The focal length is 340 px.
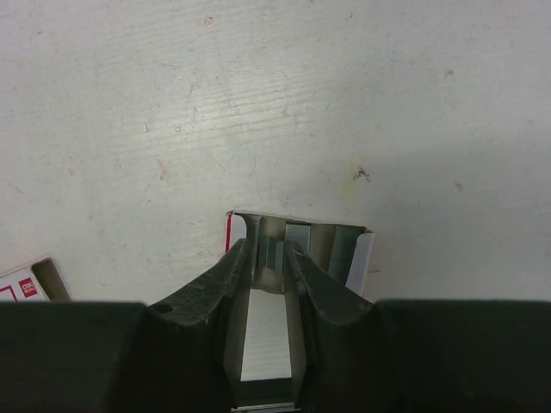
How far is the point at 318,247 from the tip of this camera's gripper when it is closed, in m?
0.03

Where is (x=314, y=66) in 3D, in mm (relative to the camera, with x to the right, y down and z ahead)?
(19, -66, 160)

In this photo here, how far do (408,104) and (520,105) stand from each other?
0.05m

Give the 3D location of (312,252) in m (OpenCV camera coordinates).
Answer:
(0.020, 0.024, 0.171)

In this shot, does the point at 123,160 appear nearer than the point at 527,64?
No

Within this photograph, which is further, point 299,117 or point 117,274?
point 117,274

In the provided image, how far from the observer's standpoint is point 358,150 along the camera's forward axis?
164mm

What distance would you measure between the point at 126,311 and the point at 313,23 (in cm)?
16.0

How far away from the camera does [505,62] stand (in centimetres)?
15.0

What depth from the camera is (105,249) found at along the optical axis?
18.9cm

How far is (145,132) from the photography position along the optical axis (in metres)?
0.17

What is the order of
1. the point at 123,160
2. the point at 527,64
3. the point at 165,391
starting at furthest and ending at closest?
the point at 123,160 → the point at 527,64 → the point at 165,391

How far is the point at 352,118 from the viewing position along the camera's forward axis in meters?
0.16

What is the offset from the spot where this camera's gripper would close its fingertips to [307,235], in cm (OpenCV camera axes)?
(2.0, -0.4, 2.1)

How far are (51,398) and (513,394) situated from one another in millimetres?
39

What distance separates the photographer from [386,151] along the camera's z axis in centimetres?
16.2

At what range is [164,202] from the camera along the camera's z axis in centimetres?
18.0

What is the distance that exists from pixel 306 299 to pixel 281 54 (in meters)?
0.12

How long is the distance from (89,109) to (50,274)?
0.10 meters

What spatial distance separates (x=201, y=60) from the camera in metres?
0.17

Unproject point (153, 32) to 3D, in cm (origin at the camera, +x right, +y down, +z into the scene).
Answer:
(-6.0, -8.6, 16.7)

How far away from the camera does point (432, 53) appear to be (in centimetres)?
15.3

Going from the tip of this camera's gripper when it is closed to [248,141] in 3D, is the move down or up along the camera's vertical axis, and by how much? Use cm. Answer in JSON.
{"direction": "up", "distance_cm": 5.1}

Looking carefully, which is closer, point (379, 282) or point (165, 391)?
point (165, 391)

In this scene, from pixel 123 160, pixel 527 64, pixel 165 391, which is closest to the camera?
pixel 165 391

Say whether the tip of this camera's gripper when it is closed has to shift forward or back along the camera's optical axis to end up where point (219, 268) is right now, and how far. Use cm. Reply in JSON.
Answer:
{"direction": "back", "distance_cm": 4.3}
